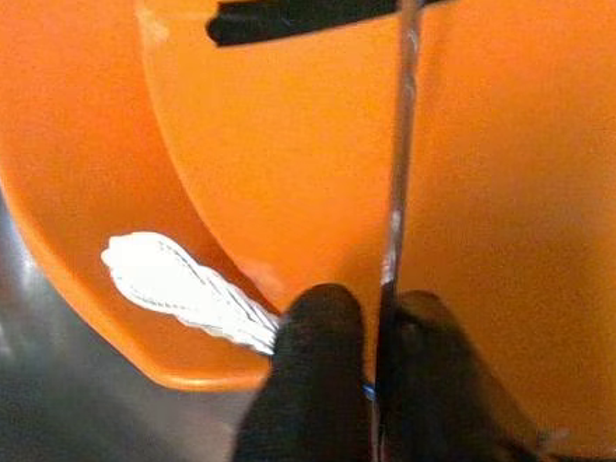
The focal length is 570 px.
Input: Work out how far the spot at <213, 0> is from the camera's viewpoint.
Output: 18.7 centimeters
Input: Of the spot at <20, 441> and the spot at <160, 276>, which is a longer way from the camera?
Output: The spot at <20, 441>
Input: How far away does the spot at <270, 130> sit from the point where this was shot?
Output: 17.0 centimeters
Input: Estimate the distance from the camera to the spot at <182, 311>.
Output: 13.9 centimeters
